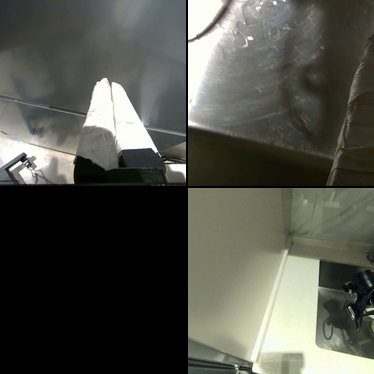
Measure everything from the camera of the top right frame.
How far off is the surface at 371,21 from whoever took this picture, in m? 0.272 m
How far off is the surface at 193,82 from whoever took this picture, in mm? 291 mm
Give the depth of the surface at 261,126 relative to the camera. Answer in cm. 32.4 cm
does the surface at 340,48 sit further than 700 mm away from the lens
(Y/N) N
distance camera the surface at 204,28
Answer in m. 0.265 m
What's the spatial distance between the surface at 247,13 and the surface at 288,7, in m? 0.033 m
